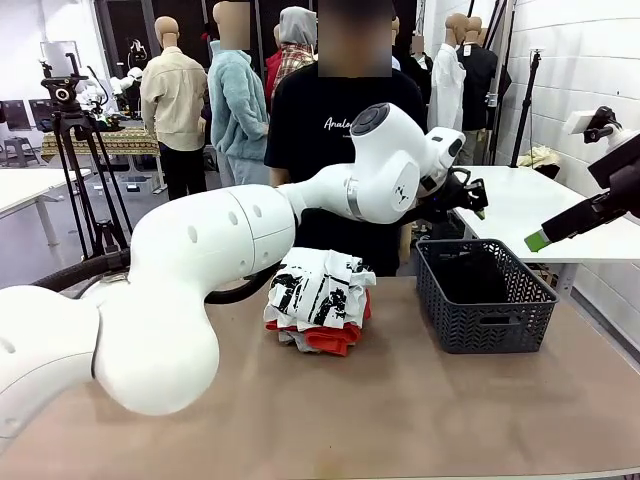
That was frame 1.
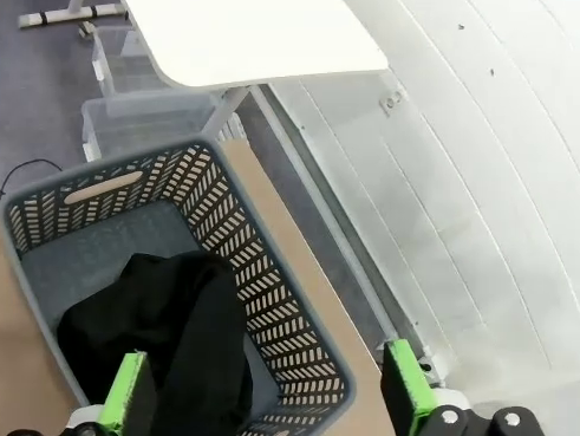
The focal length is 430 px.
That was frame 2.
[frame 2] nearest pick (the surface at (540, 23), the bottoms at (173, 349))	bottoms at (173, 349)
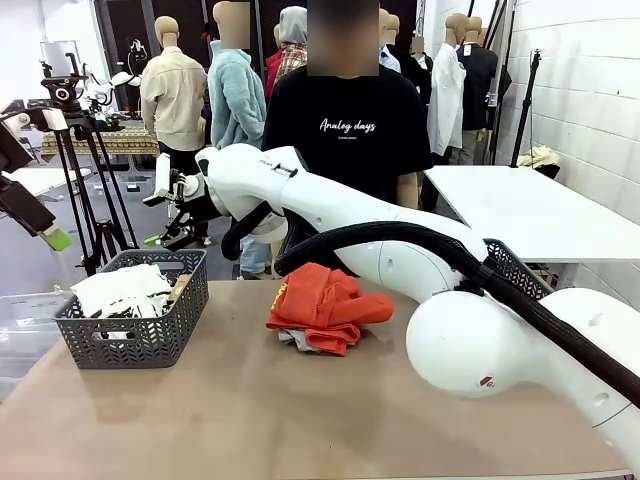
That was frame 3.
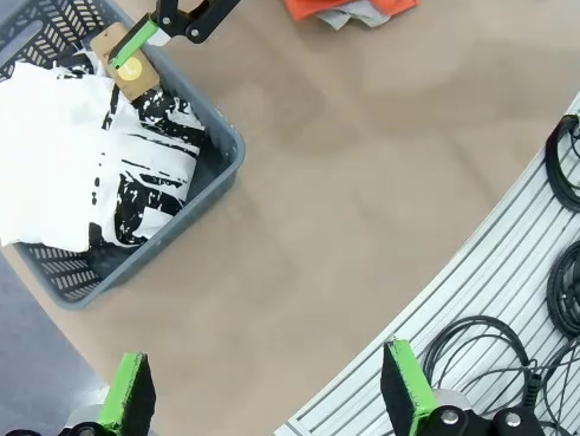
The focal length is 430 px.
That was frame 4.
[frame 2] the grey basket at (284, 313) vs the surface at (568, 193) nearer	grey basket at (284, 313)
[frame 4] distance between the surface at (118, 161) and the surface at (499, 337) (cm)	63.3
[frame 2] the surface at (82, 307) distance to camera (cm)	29.4
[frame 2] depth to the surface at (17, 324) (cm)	35.3
